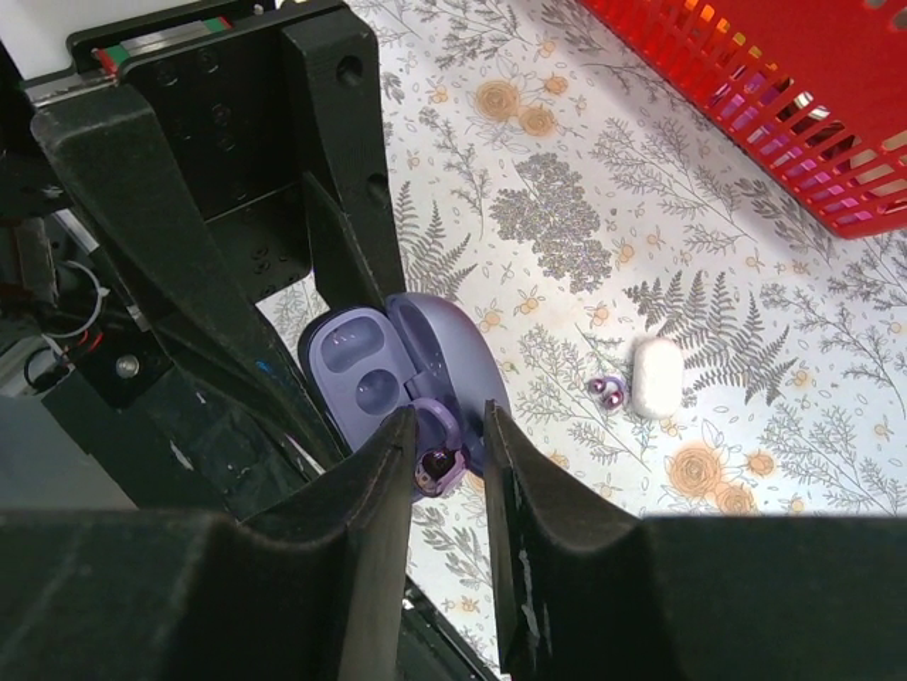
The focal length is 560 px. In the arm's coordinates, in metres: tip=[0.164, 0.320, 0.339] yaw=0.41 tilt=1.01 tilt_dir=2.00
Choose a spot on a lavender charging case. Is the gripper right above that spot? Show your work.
Lavender charging case: at (370, 362)
Where the gripper would land: (449, 418)
Error right in the image ≈ -0.022 m
Error up in the image ≈ 0.016 m
Image right, in the arm's axes = (cos(yaw), sin(yaw)) = (cos(0.41), sin(0.41)) = (0.917, 0.399)
Image up, in the arm's axes = (-sin(yaw), cos(yaw)) = (-0.399, 0.917)
Move = error right * image right + error up * image up = -0.022 * (0.917, 0.399) + 0.016 * (-0.399, 0.917) = (-0.027, 0.006) m
Goal = tip + move = (0.164, 0.320) + (-0.027, 0.006) = (0.137, 0.326) m
Distance to move = sqrt((-0.027)^2 + 0.006^2) = 0.028 m
Lined up (within 0.02 m)? 0.028 >= 0.02, so no
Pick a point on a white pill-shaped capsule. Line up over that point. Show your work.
White pill-shaped capsule: at (659, 358)
Where the gripper would land: (449, 418)
Error right in the image ≈ 0.160 m
Error up in the image ≈ 0.050 m
Image right, in the arm's axes = (cos(yaw), sin(yaw)) = (cos(0.41), sin(0.41)) = (0.917, 0.399)
Image up, in the arm's axes = (-sin(yaw), cos(yaw)) = (-0.399, 0.917)
Move = error right * image right + error up * image up = 0.160 * (0.917, 0.399) + 0.050 * (-0.399, 0.917) = (0.127, 0.110) m
Goal = tip + move = (0.164, 0.320) + (0.127, 0.110) = (0.291, 0.430) m
Distance to move = sqrt(0.127^2 + 0.110^2) = 0.168 m
Lined up to begin with (within 0.02 m)? 0.168 >= 0.02, so no
